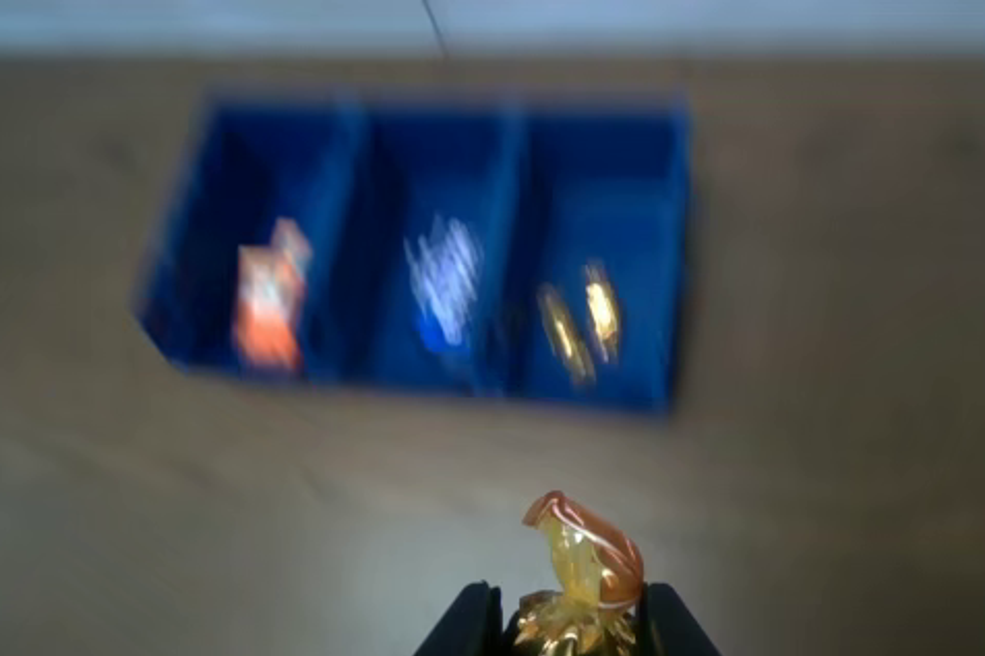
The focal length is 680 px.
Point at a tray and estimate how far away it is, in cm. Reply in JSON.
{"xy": [559, 176], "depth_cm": 43.8}
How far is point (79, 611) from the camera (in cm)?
40.4
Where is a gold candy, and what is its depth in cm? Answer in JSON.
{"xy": [565, 340], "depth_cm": 42.3}
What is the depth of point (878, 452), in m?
0.383
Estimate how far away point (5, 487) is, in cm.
43.7
